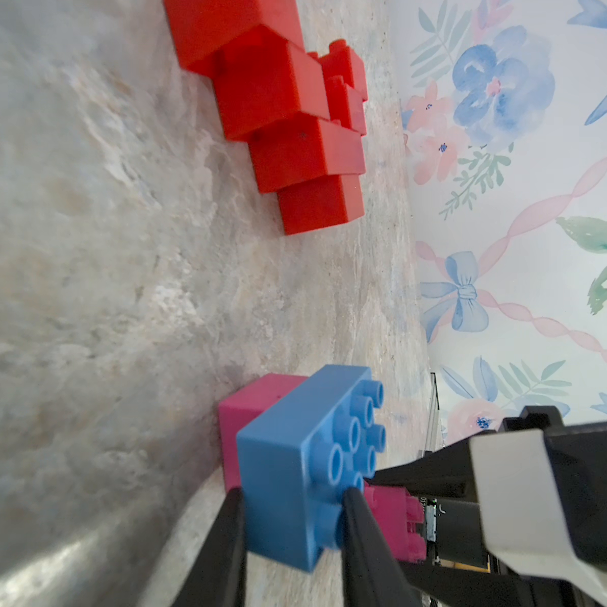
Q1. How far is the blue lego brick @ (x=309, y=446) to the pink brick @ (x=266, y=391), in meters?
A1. around 0.041 m

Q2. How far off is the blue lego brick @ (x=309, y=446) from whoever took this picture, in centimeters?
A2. around 8.2 cm

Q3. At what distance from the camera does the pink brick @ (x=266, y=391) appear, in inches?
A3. around 4.7 in

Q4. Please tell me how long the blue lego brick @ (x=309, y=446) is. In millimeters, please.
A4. around 62 mm

